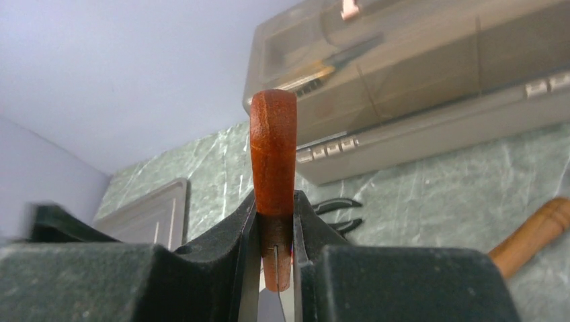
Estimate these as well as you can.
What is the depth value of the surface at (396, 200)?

41.7 cm

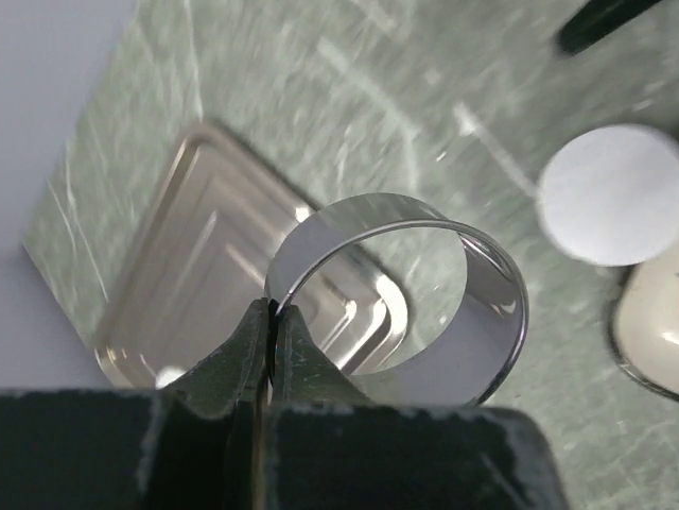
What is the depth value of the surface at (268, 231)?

38.7 cm

